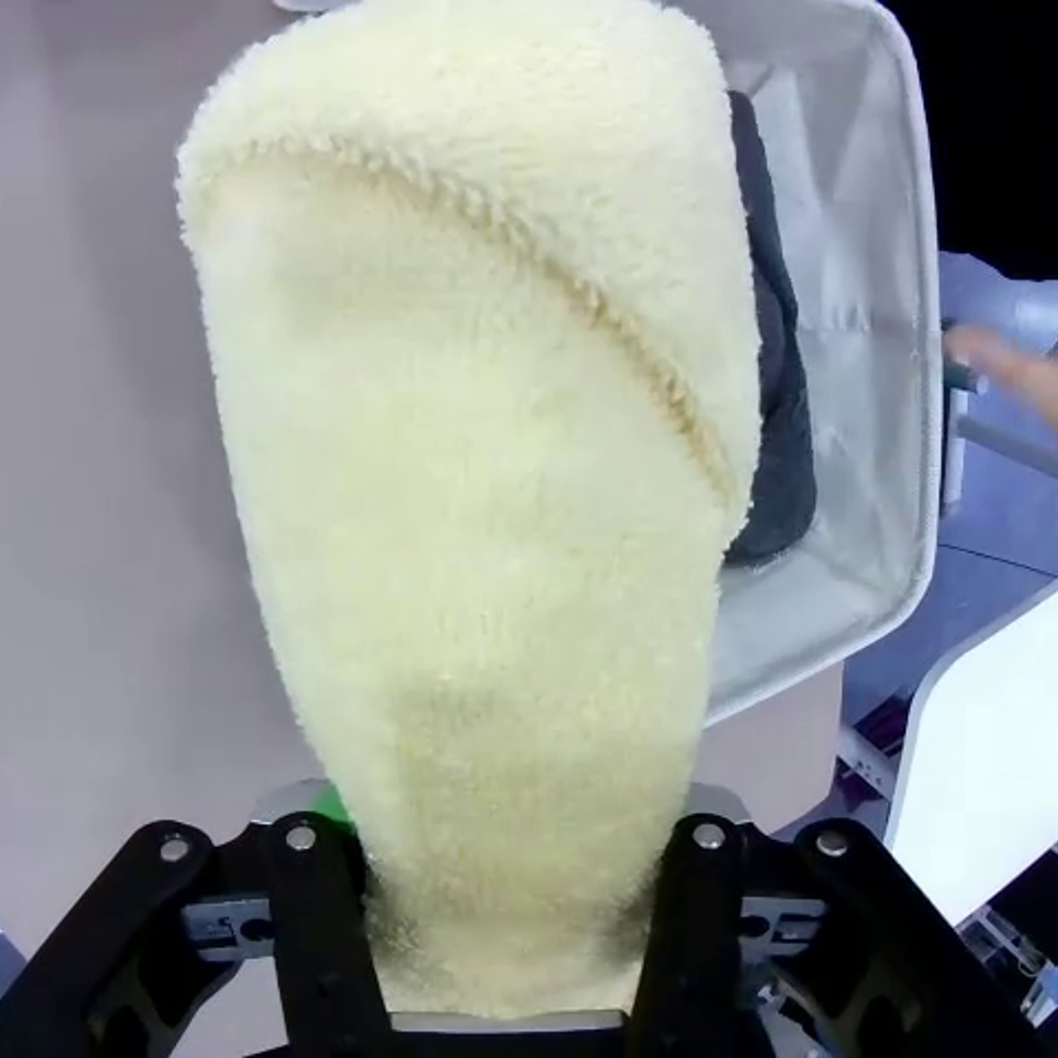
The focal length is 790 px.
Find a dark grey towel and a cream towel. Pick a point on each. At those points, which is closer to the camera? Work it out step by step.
Dark grey towel: pixel (783, 490), depth ≈ 34.8 cm
Cream towel: pixel (466, 225), depth ≈ 7.0 cm
Compare the depths: 7.0 < 34.8
Closer to the camera: cream towel
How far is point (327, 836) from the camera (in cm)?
10.2
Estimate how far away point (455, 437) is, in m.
0.08
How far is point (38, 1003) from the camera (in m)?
0.07
